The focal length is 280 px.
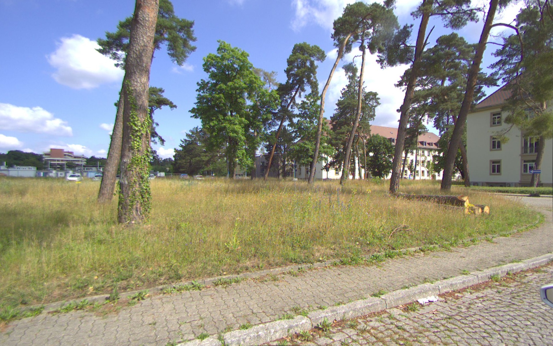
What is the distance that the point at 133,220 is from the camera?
5.38 m

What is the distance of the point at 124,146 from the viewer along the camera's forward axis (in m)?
5.70

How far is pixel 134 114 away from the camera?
5695mm

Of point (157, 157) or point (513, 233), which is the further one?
point (157, 157)

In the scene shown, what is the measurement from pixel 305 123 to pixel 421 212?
1381 inches

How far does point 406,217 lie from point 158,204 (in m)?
7.65

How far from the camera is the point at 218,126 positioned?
127 feet

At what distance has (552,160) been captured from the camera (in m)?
36.6

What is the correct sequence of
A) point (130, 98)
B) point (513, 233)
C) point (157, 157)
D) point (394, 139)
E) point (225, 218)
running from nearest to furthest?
point (130, 98), point (225, 218), point (513, 233), point (394, 139), point (157, 157)

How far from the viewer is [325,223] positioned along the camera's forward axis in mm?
6317

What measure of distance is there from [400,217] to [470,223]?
219 centimetres

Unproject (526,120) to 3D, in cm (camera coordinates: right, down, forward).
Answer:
(1508, -321, 1726)

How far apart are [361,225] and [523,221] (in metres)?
6.15

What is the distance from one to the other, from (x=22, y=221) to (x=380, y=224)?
817 cm

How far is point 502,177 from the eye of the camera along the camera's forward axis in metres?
41.7

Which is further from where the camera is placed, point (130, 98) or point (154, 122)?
point (154, 122)

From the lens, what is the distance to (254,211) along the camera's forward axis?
7.21m

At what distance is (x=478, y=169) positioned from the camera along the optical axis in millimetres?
44565

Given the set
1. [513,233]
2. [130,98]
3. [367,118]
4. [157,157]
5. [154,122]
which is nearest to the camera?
[130,98]

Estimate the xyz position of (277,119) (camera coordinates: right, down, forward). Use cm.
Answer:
(-15, -830, 4380)

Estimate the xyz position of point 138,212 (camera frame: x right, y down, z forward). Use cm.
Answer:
(-290, 75, 588)

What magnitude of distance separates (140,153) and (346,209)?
5.03m

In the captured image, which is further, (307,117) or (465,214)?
(307,117)
